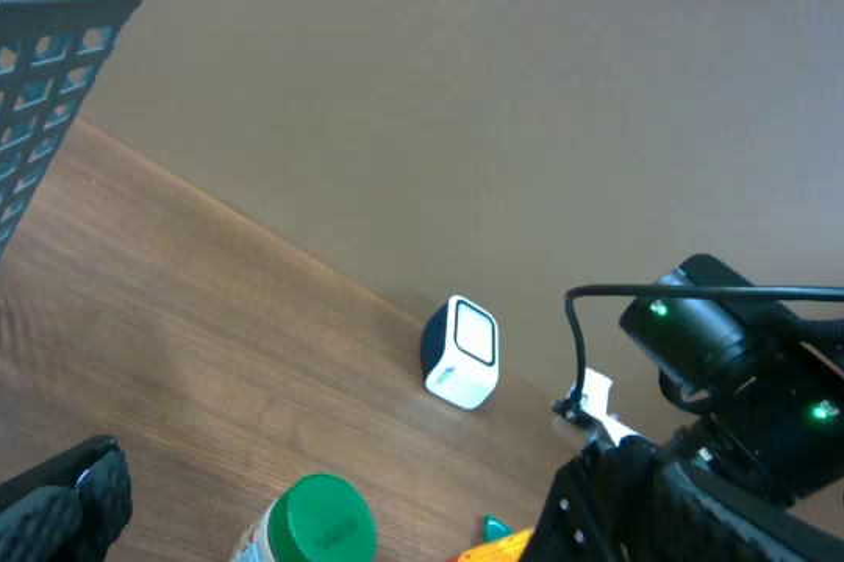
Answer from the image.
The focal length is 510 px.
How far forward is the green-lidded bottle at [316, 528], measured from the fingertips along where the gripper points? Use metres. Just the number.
0.08
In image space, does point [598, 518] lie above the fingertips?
no
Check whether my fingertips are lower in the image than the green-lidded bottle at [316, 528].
no
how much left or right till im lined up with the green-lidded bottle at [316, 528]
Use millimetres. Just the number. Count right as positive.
-23
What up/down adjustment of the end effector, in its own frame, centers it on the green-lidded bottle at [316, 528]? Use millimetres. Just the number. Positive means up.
-116
